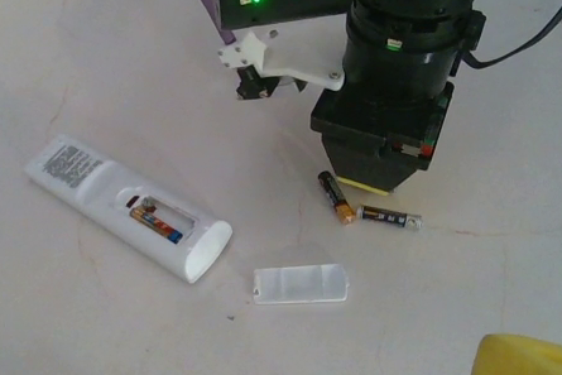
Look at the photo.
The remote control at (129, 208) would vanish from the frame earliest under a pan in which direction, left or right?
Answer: right
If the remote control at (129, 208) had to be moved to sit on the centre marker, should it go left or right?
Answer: right
